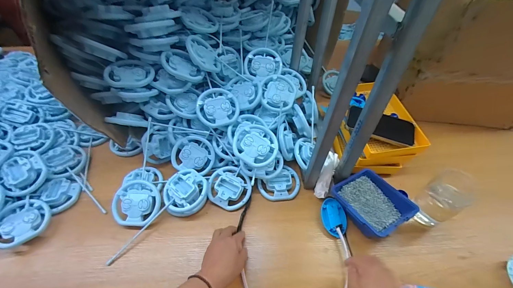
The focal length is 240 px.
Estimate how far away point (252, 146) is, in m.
0.54
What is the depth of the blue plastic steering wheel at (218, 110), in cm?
58.5
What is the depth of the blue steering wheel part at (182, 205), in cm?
53.0
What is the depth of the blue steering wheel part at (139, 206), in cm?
54.0
